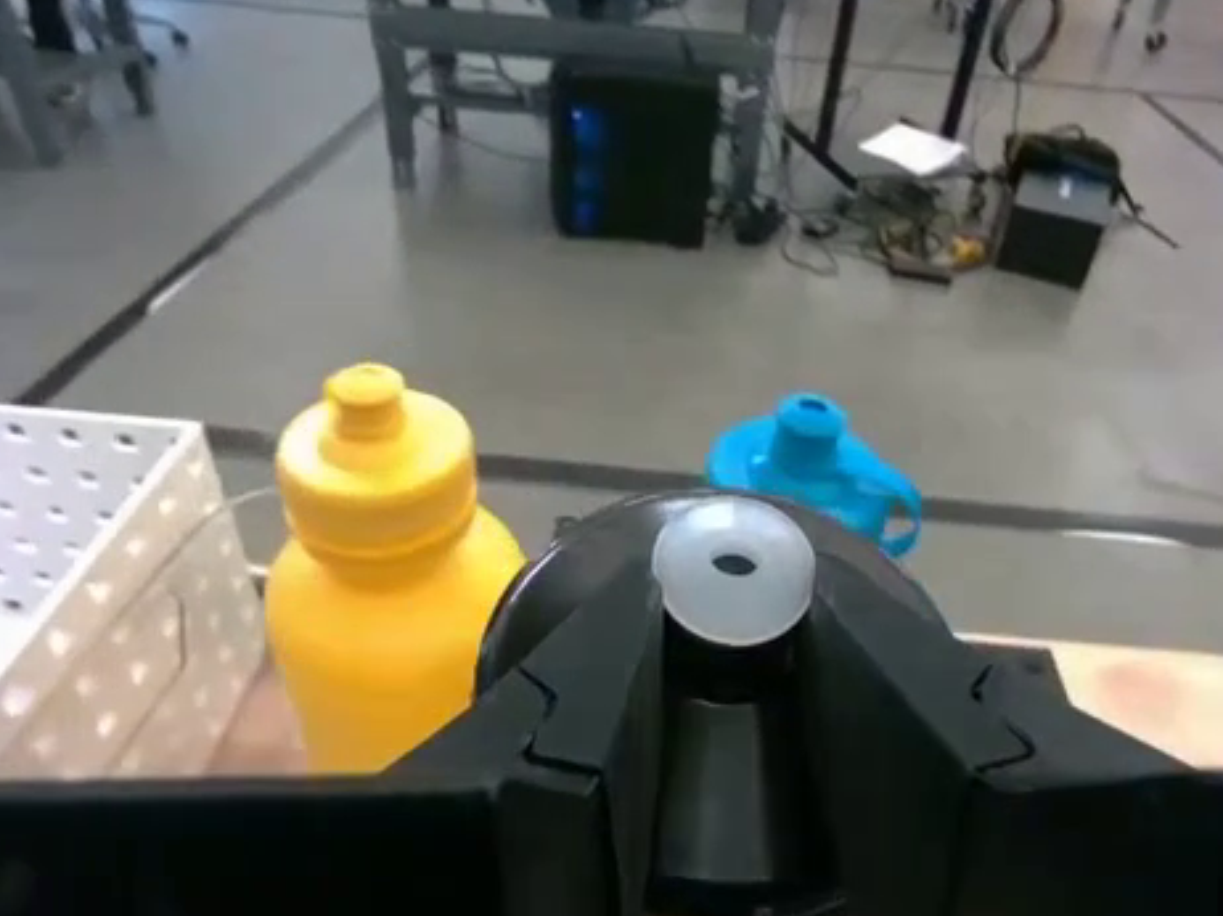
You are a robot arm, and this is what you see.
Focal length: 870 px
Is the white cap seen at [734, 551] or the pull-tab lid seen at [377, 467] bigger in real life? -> the pull-tab lid
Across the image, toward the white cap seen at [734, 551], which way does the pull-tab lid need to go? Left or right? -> right
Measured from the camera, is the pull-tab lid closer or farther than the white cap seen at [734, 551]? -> farther
